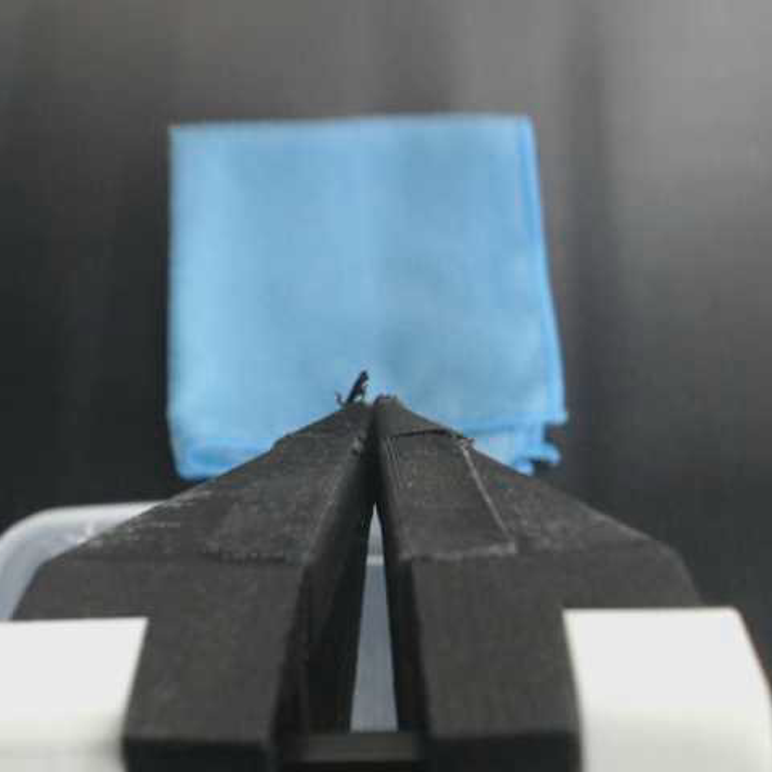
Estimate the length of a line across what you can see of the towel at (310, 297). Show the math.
Physical size ≈ 14.8 cm
Endpoints: (168, 300), (550, 292)
Size in pixels = √((550 − 168)² + (300 − 292)²) = 382 px
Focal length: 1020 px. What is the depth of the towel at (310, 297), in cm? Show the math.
Depth = focal length × physical size ÷ size in pixels = 1020 × 14.8 ÷ 382 = 39.5 cm
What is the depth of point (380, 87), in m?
0.43
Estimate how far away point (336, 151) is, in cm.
41.3
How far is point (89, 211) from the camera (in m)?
0.41
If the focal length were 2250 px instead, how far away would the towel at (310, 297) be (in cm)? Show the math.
Depth = focal length × physical size ÷ size in pixels = 2250 × 14.8 ÷ 382 = 87.2 cm
